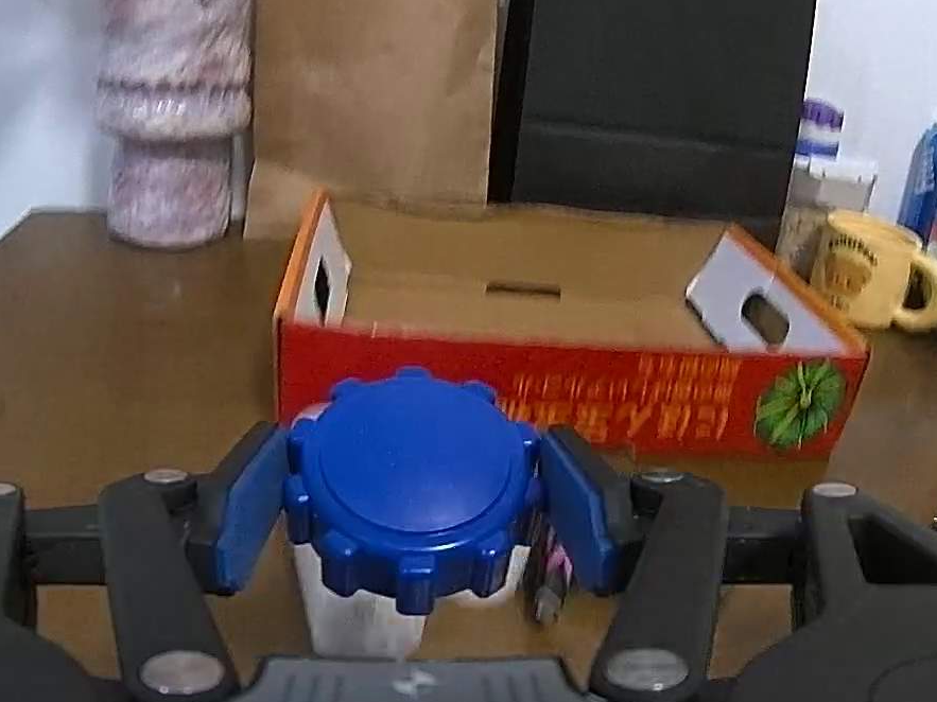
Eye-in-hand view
Going straight from the red cardboard box at 554,316 to the brown paper bag at 377,34 covers 271mm.
The blue ridged lid at 412,489 is at a depth of 132mm.
The physical width of the blue ridged lid at 412,489 comes out to 43mm.
Seen from the camera, the brown paper bag at 377,34 lies at a depth of 640mm.
